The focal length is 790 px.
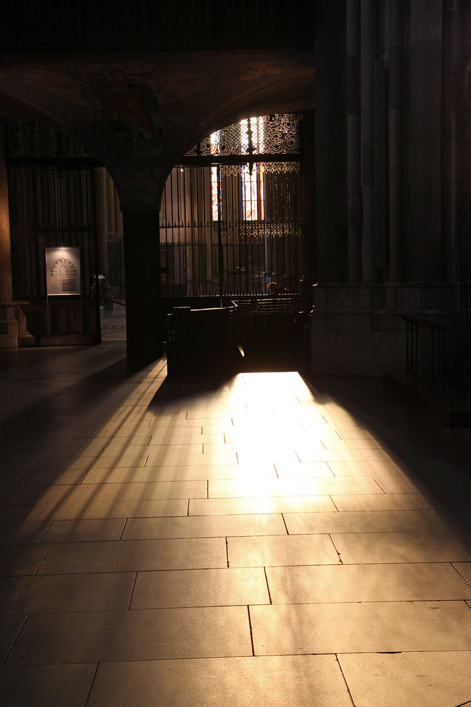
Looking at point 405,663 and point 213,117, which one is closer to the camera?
point 405,663

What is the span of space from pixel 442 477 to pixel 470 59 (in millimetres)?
5911

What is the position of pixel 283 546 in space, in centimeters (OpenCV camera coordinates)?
(23, 92, 373)

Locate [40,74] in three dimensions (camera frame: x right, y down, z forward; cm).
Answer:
(-279, -400, 1131)

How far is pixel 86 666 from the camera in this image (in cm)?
262

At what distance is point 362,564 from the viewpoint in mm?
3491

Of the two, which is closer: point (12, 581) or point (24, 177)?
point (12, 581)

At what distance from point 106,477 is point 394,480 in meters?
1.84

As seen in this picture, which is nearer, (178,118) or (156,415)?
(156,415)

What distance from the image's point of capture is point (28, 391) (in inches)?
356

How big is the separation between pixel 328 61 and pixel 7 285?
7.31 m

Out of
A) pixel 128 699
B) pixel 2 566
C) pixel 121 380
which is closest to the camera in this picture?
pixel 128 699

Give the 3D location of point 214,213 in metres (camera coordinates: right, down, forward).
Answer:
(-0.80, -5.27, 29.61)

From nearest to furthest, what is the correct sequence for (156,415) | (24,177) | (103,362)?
1. (156,415)
2. (103,362)
3. (24,177)

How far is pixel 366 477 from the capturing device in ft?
16.4

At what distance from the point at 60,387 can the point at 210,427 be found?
3.19m

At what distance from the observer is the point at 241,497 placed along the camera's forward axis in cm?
459

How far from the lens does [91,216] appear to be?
15.3 m

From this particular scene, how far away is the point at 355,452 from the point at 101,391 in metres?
4.13

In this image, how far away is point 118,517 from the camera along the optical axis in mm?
4250

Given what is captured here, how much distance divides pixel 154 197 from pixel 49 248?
2716mm

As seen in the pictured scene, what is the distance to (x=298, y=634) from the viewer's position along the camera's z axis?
2.82m

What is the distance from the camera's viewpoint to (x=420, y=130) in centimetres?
902
